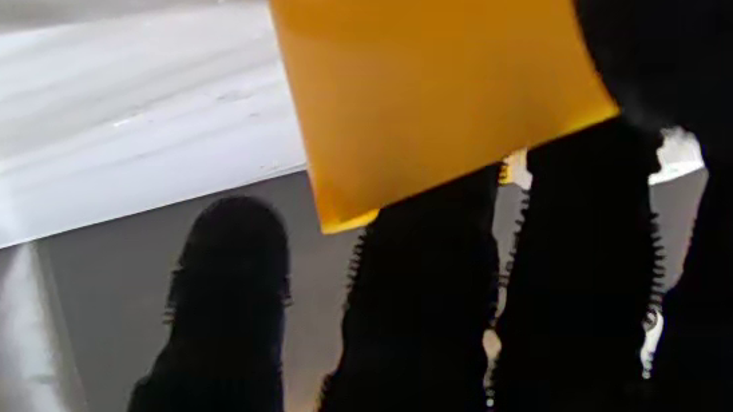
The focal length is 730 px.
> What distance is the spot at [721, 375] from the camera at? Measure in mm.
99 millimeters
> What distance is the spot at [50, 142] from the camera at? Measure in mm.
255 millimeters
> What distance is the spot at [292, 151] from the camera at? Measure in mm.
414 millimeters
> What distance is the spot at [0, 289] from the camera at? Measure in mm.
448 millimeters
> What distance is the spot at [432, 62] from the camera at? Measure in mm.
117 millimeters
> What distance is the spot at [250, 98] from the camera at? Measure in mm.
271 millimeters
